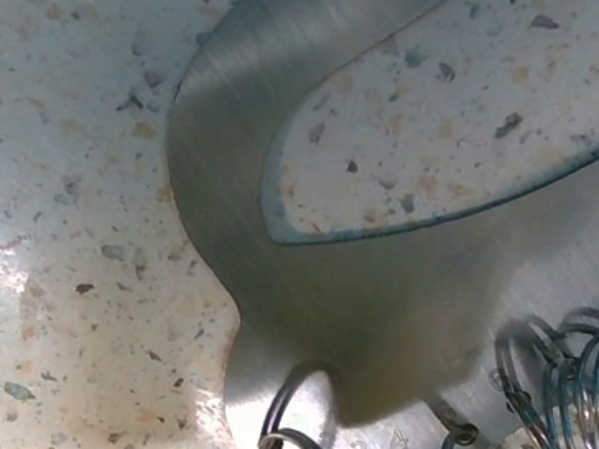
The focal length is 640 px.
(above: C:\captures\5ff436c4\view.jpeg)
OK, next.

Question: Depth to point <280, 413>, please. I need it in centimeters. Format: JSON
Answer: {"answer_cm": 10.1}

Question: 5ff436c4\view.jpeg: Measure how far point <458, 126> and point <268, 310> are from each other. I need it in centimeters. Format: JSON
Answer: {"answer_cm": 3.8}

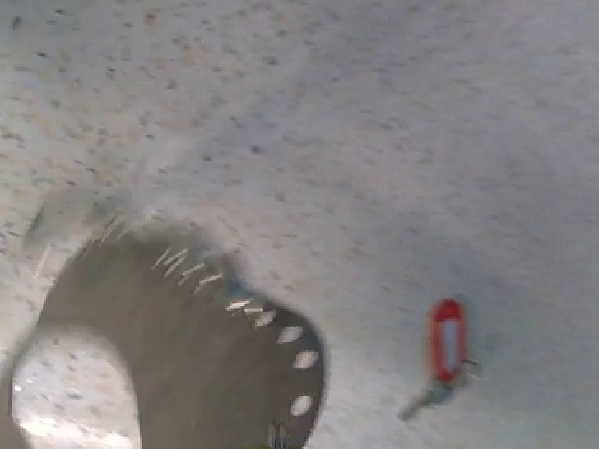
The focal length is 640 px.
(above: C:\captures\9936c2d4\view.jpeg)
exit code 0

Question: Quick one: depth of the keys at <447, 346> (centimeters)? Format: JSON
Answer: {"answer_cm": 36.8}

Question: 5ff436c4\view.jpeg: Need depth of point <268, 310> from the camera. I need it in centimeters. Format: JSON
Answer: {"answer_cm": 9.6}

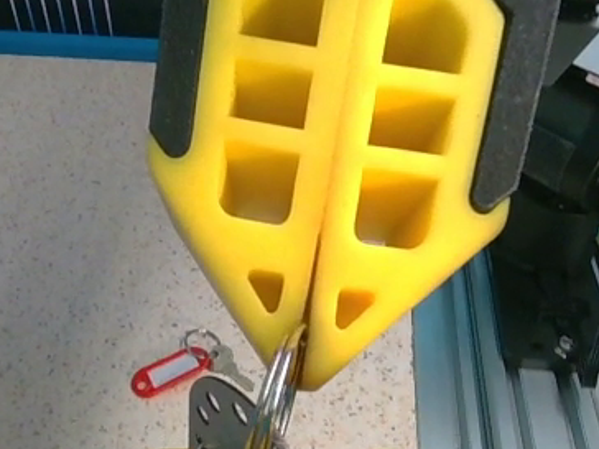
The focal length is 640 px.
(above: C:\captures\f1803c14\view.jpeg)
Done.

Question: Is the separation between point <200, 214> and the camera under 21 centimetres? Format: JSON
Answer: {"answer": true}

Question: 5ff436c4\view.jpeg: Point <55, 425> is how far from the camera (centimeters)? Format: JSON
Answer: {"answer_cm": 9.6}

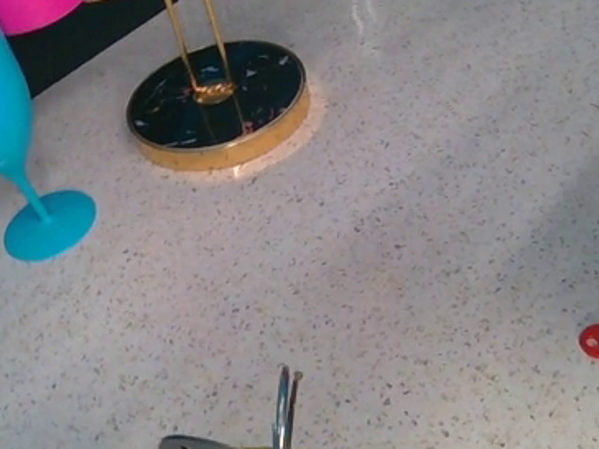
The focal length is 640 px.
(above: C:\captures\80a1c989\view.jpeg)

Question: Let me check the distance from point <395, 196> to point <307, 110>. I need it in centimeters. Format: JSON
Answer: {"answer_cm": 12.3}

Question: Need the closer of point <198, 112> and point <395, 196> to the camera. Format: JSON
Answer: {"answer": "point <395, 196>"}

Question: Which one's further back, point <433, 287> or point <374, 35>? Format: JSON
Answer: {"answer": "point <374, 35>"}

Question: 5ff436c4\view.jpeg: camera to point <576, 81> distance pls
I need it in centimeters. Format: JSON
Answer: {"answer_cm": 9.3}

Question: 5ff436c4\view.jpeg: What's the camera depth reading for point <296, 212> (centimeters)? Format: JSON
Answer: {"answer_cm": 9.2}

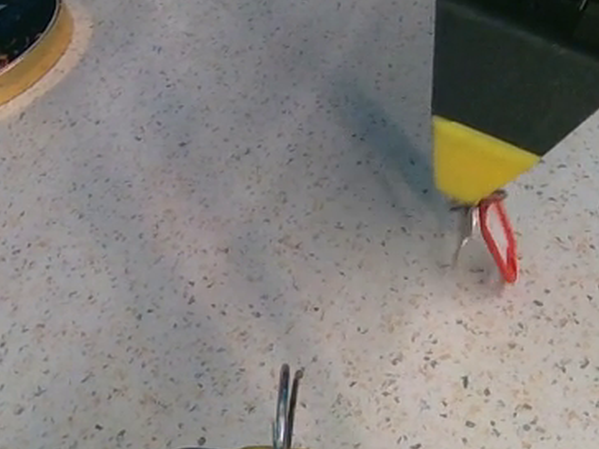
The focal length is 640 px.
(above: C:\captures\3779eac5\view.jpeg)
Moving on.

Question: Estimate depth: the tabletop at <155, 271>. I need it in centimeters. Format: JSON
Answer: {"answer_cm": 32.0}

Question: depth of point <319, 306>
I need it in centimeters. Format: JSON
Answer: {"answer_cm": 29.2}

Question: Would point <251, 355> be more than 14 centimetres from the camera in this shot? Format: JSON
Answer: {"answer": true}

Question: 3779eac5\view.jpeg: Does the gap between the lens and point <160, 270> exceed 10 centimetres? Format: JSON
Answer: {"answer": true}

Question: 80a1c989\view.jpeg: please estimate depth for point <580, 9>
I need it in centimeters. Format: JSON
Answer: {"answer_cm": 56.4}

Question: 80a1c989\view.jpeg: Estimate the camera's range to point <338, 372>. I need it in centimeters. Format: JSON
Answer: {"answer_cm": 36.0}

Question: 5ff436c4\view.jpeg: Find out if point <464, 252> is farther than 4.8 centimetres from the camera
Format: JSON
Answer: {"answer": true}

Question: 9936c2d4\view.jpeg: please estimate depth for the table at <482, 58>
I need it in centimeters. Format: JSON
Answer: {"answer_cm": 33.1}

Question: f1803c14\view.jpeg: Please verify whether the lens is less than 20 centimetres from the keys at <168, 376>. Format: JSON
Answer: {"answer": false}

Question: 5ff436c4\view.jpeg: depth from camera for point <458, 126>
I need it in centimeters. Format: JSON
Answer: {"answer_cm": 9.2}

